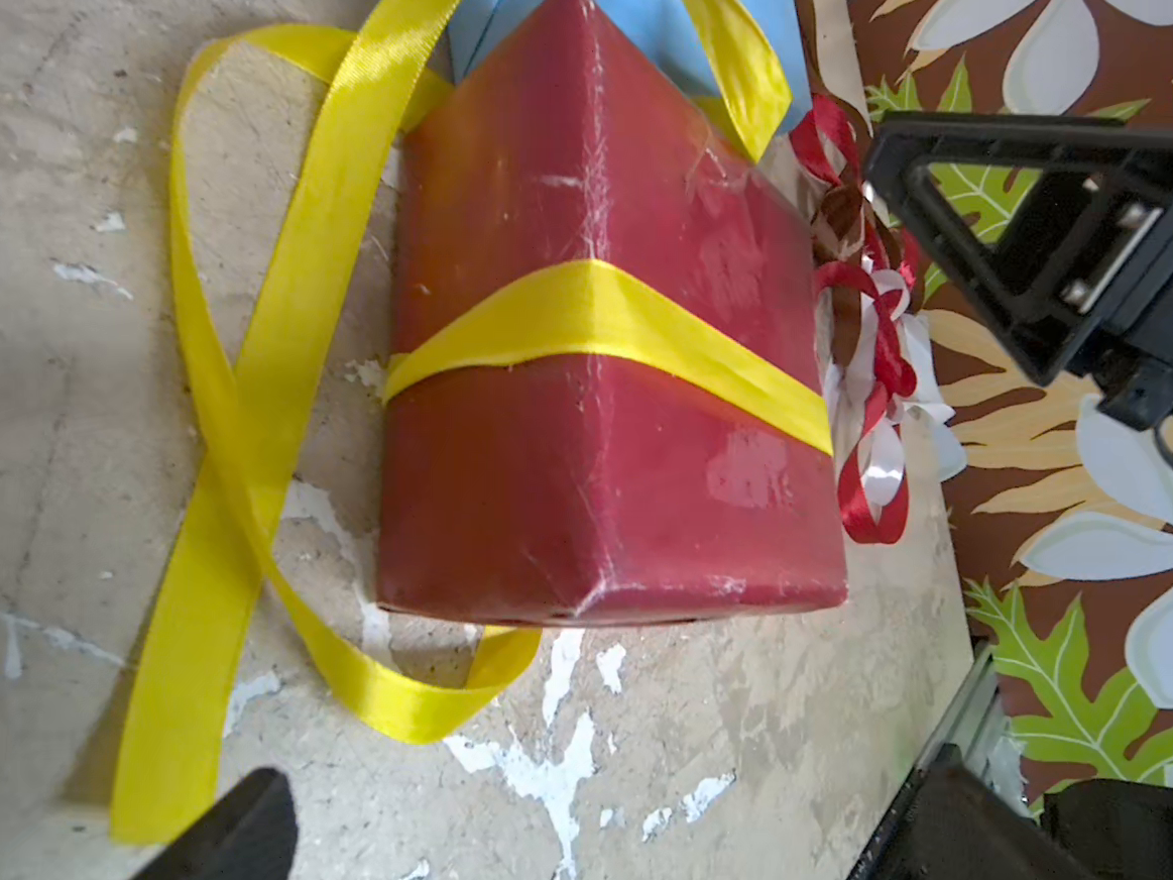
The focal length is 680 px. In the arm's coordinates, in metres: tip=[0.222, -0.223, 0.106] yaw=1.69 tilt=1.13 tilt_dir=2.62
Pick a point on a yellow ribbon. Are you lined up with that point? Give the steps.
Yellow ribbon: at (568, 328)
Going straight down, the gripper lands at: (284, 763)
Gap right in the image ~ 0.009 m
Gap up in the image ~ 0.080 m
Image right, in the arm's axes = (cos(yaw), sin(yaw)) = (cos(1.69), sin(1.69)) = (-0.119, 0.993)
Image up, in the arm's axes = (-sin(yaw), cos(yaw)) = (-0.993, -0.119)
Move = gap right * image right + gap up * image up = 0.009 * (-0.119, 0.993) + 0.080 * (-0.993, -0.119) = (-0.081, -0.001) m
New position = tip + move = (0.222, -0.223) + (-0.081, -0.001) = (0.141, -0.224) m
Length of the move = sqrt((-0.081)**2 + (-0.001)**2) = 0.081 m
Lined up (within 0.02 m)? 0.081 >= 0.02, so no
